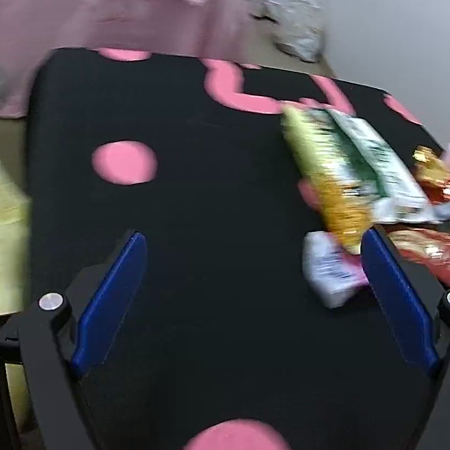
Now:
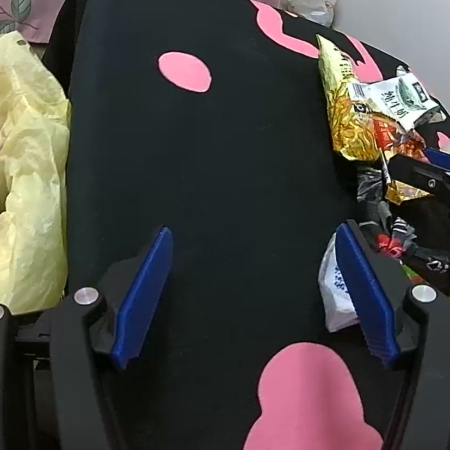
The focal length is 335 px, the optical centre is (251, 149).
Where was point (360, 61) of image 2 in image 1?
[330, 106]
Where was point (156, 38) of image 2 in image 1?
[100, 127]
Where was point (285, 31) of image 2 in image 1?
[245, 89]
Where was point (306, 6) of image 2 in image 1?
[292, 35]
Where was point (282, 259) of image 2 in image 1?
[215, 347]
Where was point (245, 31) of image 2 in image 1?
[195, 101]
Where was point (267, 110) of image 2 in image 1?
[211, 190]
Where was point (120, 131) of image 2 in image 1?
[62, 236]
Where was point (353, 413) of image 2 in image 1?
out of view
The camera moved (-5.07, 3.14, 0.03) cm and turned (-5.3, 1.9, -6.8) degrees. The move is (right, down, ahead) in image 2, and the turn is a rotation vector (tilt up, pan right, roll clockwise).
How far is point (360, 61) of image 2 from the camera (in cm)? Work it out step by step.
Match in image 1: (330, 106)
Lens distortion: too large to triangulate
Depth by eye ≈ 42.1 cm
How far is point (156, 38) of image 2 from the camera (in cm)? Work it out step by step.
Match in image 1: (100, 127)
Lens distortion: too large to triangulate
Depth by eye ≈ 23.8 cm
